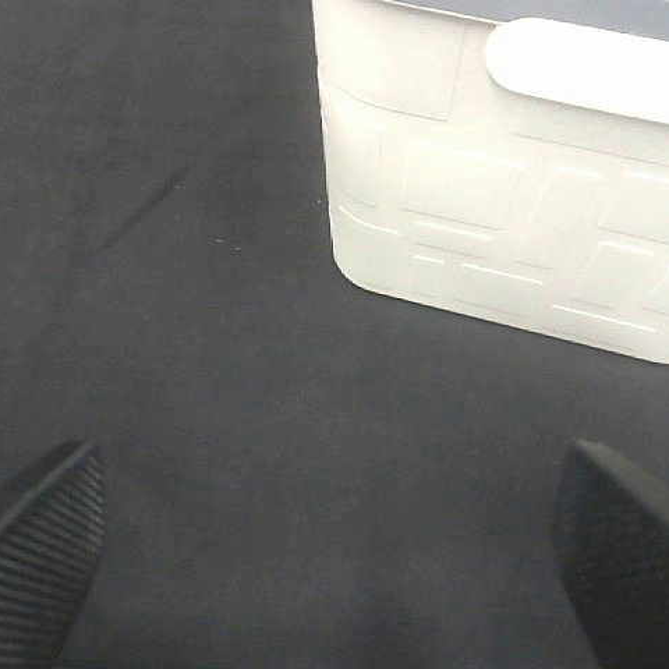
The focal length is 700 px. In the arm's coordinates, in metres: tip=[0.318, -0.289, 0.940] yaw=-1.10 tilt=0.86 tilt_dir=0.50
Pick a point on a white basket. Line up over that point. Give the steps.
White basket: pixel (540, 236)
Spot straight below the gripper: (332, 609)
Gap right in the picture: about 0.092 m
Gap up in the picture: about 0.144 m
Picture right, in the arm's axes = (cos(yaw), sin(yaw)) = (cos(-1.10), sin(-1.10)) = (0.454, -0.891)
Picture up, in the arm's axes = (-sin(yaw), cos(yaw)) = (0.891, 0.454)
Move = gap right * picture right + gap up * picture up = 0.092 * (0.454, -0.891) + 0.144 * (0.891, 0.454) = (0.170, -0.017) m
Target = tip + move = (0.318, -0.289) + (0.170, -0.017) = (0.488, -0.306) m
Distance to move = sqrt(0.170^2 + (-0.017)^2) = 0.171 m
Already lined up (within 0.02 m)? 0.171 >= 0.02, so no
